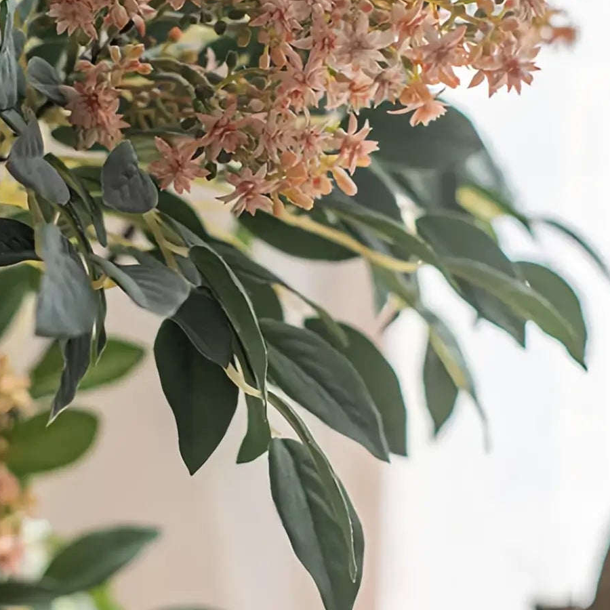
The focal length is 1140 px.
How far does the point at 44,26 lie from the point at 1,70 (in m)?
0.12

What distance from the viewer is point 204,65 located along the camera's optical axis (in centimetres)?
43

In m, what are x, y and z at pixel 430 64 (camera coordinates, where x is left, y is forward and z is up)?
(-0.04, 0.37, 0.08)

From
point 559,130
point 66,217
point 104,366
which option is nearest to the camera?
point 66,217

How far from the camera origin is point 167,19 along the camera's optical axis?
0.43 m

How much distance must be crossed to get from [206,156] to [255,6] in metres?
0.05

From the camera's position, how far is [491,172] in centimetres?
57

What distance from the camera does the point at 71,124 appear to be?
0.38m

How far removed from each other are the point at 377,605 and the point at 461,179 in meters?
0.41

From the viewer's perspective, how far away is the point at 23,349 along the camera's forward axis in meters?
0.93

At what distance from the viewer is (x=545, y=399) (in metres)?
0.82

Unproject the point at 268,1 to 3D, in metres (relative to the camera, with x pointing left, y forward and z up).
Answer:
(0.01, 0.35, 0.09)

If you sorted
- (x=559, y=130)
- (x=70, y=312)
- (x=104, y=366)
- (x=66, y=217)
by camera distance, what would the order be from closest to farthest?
(x=70, y=312)
(x=66, y=217)
(x=104, y=366)
(x=559, y=130)

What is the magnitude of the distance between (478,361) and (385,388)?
354 mm

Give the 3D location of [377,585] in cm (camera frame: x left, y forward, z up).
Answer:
(-5, 84, -21)

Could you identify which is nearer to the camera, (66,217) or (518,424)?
(66,217)

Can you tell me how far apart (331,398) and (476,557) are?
51 centimetres

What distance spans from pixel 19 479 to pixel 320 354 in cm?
30

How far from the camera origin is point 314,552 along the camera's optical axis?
359 millimetres

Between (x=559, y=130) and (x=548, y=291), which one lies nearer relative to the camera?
(x=548, y=291)

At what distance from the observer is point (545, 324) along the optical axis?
0.46 meters

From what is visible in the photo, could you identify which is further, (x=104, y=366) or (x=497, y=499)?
(x=497, y=499)

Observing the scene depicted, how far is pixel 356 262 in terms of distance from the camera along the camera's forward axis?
86 cm
